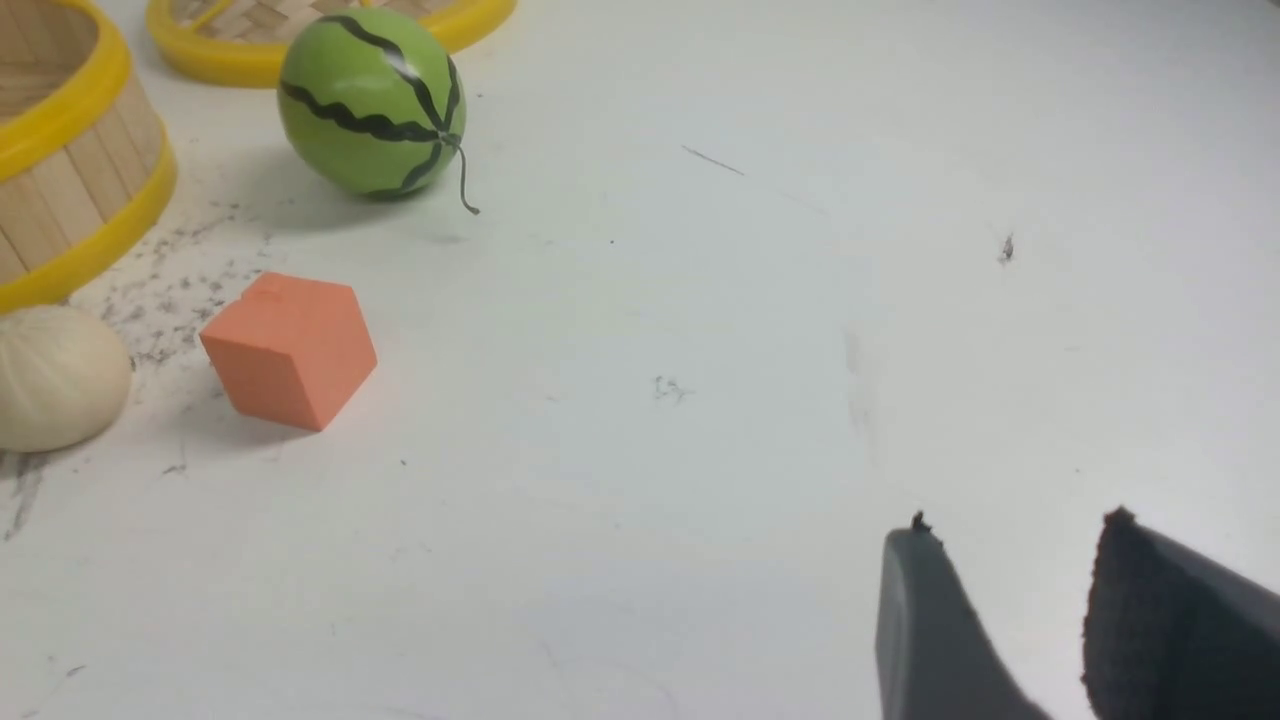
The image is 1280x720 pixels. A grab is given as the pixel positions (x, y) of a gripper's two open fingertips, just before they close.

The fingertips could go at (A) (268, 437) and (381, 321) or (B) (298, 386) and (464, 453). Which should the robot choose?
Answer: A

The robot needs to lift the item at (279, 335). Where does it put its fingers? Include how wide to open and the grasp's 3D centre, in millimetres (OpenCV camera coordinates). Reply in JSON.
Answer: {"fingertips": [[275, 429], [371, 326]], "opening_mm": 54, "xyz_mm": [-114, -1, 311]}

